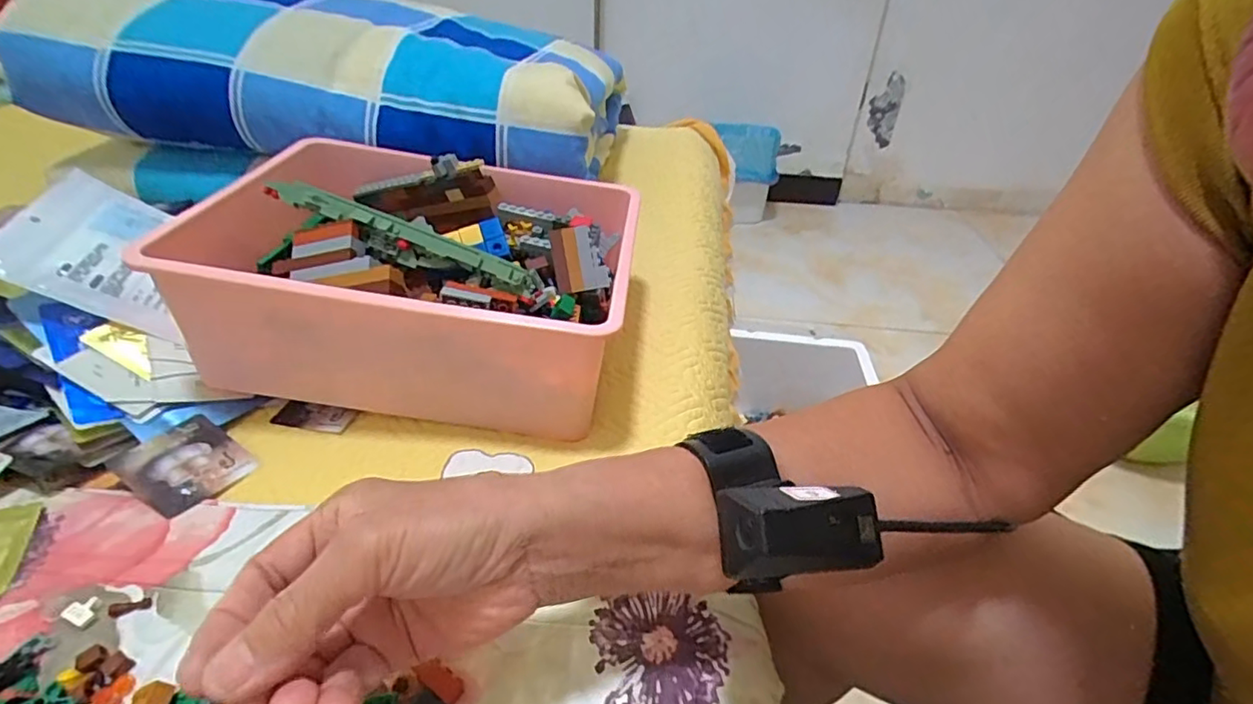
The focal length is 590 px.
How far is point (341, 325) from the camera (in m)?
0.406
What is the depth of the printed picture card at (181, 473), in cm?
38.7
